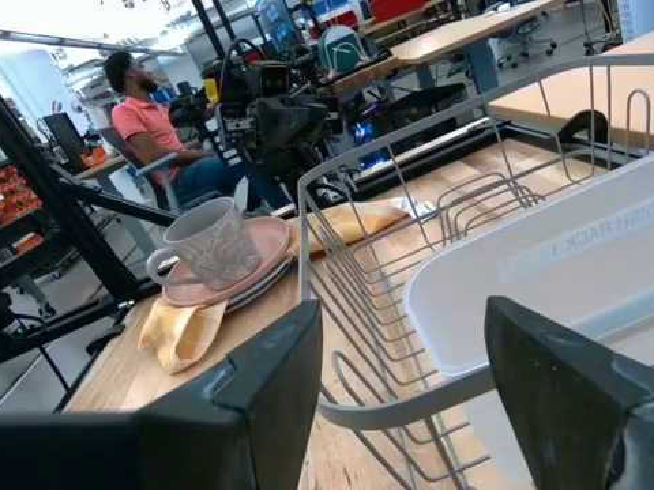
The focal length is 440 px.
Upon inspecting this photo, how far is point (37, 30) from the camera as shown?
4.69 meters

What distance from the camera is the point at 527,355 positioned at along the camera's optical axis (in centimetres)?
8.0

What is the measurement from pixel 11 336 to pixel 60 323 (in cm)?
10.0

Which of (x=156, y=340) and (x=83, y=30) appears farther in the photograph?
(x=83, y=30)

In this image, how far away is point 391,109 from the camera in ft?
9.28

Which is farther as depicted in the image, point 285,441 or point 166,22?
point 166,22

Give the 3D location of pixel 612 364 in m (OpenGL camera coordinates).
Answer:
(0.046, -0.019, -0.066)

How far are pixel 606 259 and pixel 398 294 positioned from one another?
0.27 m

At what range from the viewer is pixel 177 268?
65.0cm

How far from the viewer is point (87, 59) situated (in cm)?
487.8

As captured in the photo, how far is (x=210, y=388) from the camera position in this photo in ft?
0.21

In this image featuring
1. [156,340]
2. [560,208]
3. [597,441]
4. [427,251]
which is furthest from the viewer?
[156,340]

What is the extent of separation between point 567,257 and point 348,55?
2775mm

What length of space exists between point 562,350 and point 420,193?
63.4 centimetres

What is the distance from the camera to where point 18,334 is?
2.883 ft

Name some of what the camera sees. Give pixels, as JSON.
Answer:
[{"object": "table", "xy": [237, 335]}]

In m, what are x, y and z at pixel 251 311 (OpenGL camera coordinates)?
(-0.094, -0.083, -0.563)

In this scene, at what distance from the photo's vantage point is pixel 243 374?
6.8cm
